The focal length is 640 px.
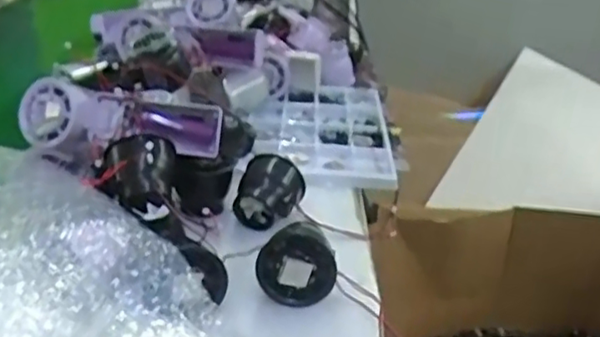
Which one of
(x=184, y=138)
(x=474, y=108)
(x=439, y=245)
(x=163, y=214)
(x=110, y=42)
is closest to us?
(x=163, y=214)

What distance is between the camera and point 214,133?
0.562 metres

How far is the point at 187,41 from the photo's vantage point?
0.733 metres

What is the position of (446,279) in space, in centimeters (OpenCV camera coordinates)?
(24.9, 18.8, 108.0)

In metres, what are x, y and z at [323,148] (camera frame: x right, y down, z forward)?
(0.025, -0.022, 0.679)

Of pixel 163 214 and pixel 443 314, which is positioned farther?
pixel 443 314

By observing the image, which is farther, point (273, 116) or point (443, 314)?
point (443, 314)

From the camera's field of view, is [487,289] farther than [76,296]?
Yes

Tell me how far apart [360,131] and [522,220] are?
1.452ft

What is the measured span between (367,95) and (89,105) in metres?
0.389

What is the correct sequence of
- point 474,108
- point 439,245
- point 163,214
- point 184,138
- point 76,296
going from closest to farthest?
1. point 76,296
2. point 163,214
3. point 184,138
4. point 439,245
5. point 474,108

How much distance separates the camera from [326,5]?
1165 millimetres

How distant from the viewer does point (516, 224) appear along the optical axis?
1.048 metres

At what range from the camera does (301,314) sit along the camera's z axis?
45.7 centimetres

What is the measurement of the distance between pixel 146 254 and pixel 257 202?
14.3cm

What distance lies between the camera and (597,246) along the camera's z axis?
1.039 metres

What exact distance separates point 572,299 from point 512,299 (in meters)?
0.096

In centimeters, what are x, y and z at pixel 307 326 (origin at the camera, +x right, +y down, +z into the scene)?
(0.5, 11.0, 44.4)

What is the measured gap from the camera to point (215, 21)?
797 mm

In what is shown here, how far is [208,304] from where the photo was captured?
16.32 inches

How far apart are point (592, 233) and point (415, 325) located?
1.088ft

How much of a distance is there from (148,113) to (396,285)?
651 mm

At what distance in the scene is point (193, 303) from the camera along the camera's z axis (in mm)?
410
